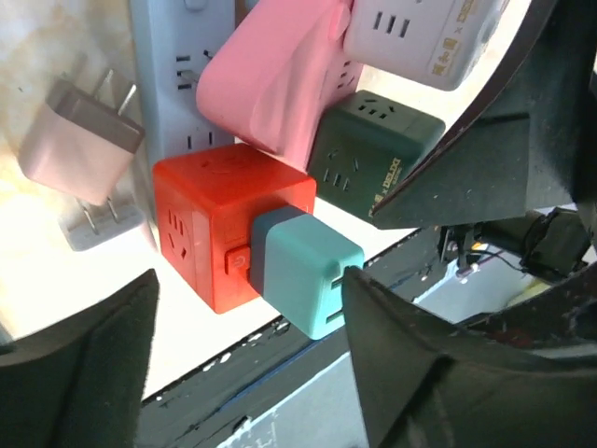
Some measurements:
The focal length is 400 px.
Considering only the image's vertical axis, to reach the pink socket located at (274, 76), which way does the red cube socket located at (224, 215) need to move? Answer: up
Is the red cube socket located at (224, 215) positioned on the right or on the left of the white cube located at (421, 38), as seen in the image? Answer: left
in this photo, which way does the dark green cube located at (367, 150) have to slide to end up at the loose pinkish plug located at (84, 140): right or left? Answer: left
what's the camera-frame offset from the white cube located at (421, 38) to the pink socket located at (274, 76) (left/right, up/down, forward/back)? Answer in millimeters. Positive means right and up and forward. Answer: (-63, -20, -9)
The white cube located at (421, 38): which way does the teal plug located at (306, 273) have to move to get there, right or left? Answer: right
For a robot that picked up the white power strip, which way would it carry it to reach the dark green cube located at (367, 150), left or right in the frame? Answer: right
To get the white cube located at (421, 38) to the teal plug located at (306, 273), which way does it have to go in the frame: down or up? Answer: down
